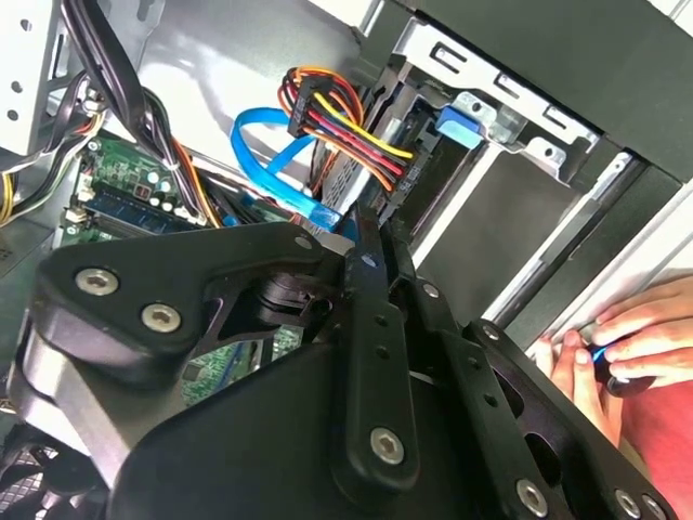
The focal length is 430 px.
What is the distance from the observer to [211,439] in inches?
2.45

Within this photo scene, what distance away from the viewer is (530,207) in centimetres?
21.9

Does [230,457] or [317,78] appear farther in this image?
[317,78]

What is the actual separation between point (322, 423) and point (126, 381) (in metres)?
0.033

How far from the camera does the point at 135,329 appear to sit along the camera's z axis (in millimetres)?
69

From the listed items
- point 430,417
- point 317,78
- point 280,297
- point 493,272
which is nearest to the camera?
point 430,417

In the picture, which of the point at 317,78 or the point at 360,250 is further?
the point at 317,78

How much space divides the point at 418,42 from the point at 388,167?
0.153ft

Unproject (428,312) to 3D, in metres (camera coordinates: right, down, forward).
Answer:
(0.023, 0.015, 0.118)

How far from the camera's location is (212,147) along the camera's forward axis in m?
0.316

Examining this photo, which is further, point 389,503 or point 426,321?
point 426,321

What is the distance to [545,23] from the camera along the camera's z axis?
0.428ft

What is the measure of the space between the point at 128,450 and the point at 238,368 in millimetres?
316

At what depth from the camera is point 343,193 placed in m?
0.199

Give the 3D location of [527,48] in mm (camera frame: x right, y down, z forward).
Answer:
(58, -66, 134)

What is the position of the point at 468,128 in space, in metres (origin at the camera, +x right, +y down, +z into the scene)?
(0.046, -0.047, 0.158)

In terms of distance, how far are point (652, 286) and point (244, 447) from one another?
46.8 cm

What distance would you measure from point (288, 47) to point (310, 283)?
229 mm

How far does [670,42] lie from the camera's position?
136 mm

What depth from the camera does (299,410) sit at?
73 millimetres

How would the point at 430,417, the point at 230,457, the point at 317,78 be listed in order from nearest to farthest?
the point at 230,457 → the point at 430,417 → the point at 317,78

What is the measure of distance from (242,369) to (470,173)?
261mm

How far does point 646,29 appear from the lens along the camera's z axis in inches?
5.25
